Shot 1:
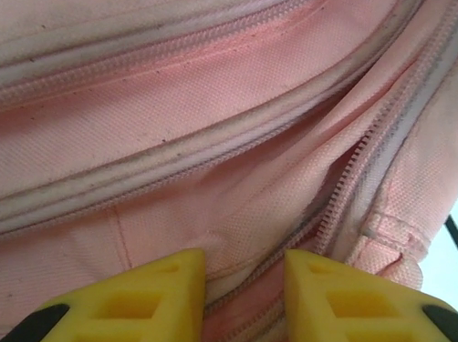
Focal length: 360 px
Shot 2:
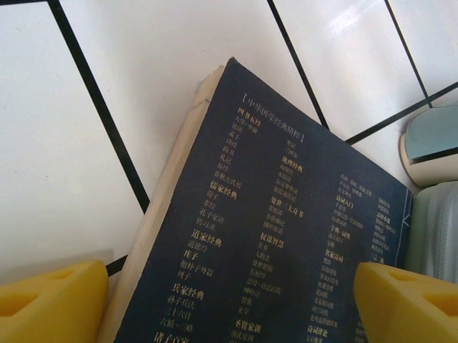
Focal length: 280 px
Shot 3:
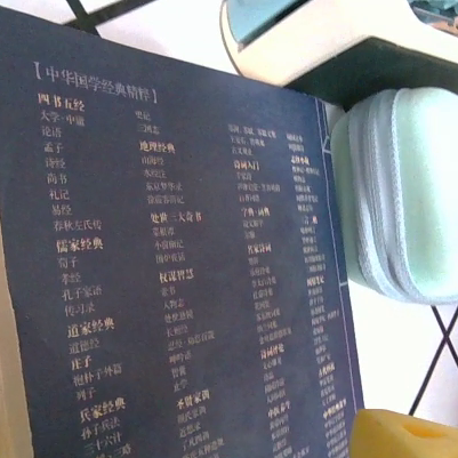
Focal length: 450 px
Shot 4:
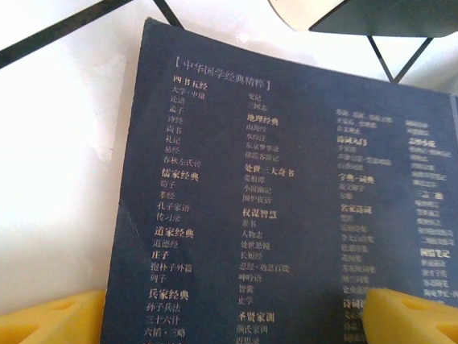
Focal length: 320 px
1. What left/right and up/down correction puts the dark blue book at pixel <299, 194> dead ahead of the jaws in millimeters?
I'd say 20mm to the right and 24mm up.
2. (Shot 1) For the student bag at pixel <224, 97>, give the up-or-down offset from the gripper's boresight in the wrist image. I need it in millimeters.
Looks like 38mm up.
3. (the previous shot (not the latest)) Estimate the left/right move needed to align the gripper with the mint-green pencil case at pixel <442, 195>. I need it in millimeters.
It comes to 88mm to the right.
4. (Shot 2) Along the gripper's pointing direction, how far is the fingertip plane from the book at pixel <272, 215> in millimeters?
Around 20mm to go.
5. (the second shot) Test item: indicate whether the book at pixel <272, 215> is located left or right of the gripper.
Right, I think.
